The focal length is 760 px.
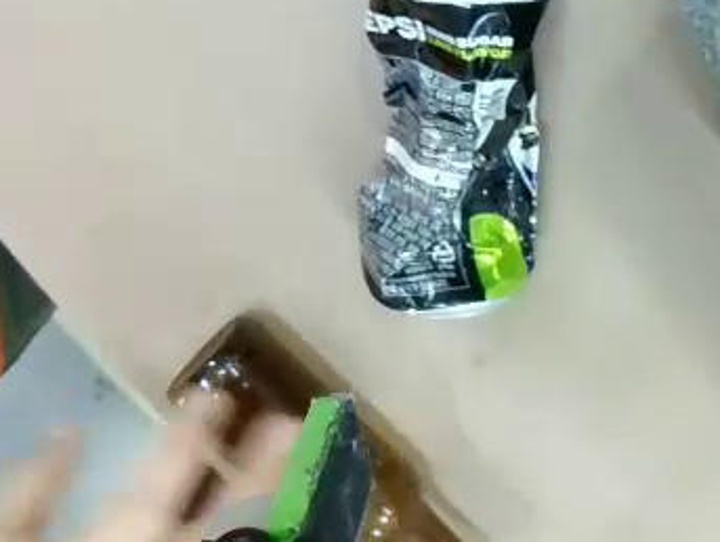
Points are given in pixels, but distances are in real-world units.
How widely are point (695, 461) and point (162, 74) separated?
294 mm

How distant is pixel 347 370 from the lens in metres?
0.351

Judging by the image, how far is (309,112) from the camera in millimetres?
293

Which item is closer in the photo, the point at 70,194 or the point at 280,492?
the point at 280,492

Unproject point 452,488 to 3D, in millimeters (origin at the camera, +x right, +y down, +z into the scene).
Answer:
(45, 110, 371)

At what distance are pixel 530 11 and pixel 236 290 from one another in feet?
0.633

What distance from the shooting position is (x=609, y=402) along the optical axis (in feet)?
1.052

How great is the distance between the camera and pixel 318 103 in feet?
0.952

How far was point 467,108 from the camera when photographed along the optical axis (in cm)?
22.3

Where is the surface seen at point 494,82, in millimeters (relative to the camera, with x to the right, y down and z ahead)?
(39, -55, 217)

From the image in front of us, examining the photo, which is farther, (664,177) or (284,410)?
(284,410)

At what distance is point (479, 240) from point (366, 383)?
4.45 inches

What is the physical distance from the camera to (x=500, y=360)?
1.066ft

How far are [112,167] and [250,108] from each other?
0.259 feet

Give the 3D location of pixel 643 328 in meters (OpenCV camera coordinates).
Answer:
(0.116, 0.025, 0.298)

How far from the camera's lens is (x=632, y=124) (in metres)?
0.259

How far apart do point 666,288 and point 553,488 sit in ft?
0.403

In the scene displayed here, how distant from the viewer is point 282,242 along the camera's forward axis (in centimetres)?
32.6

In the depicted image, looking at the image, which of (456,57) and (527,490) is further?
(527,490)

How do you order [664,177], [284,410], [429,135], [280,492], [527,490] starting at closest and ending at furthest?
1. [280,492]
2. [429,135]
3. [664,177]
4. [284,410]
5. [527,490]

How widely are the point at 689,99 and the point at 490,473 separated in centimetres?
20.2

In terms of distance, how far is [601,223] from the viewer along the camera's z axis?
0.282 metres

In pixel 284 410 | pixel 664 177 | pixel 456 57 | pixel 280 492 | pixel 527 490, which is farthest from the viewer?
pixel 527 490
